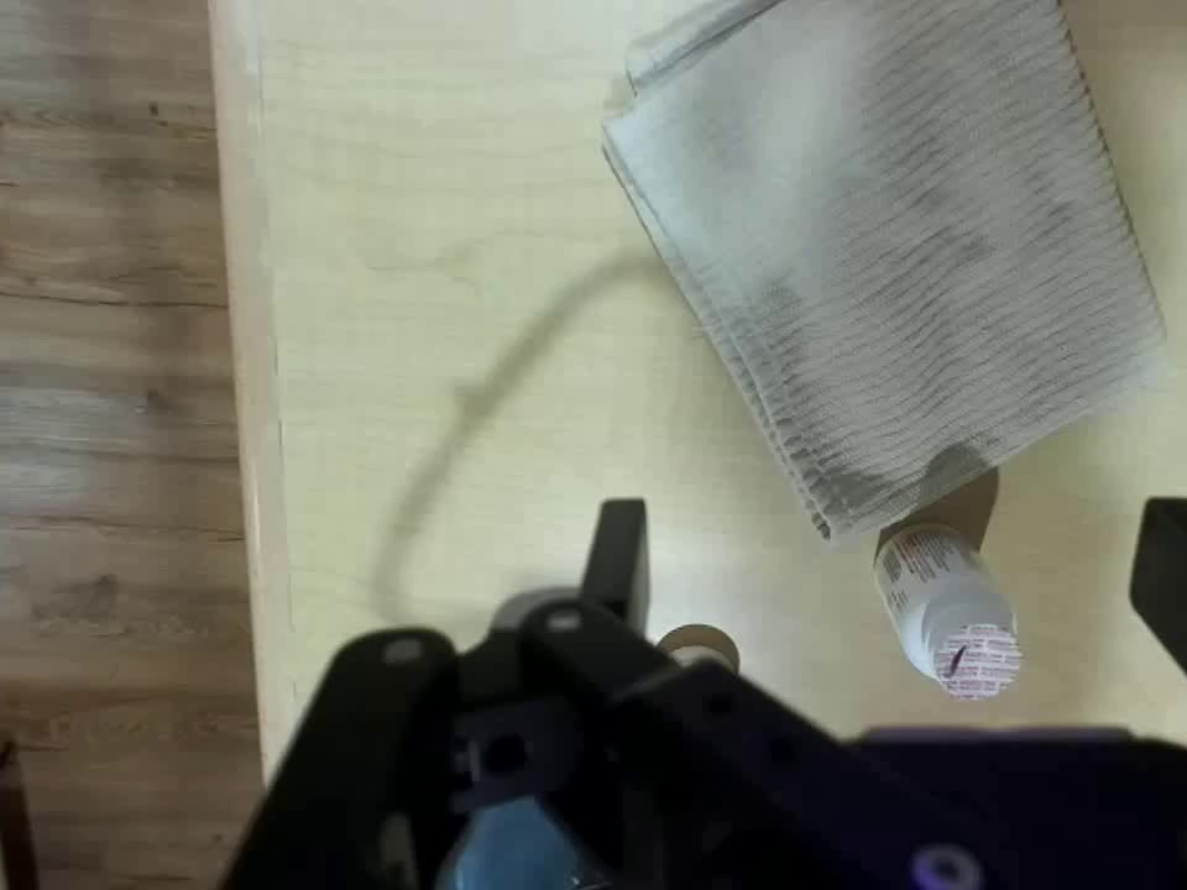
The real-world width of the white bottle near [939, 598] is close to 0.049 metres.
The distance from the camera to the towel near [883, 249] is 0.385 metres.
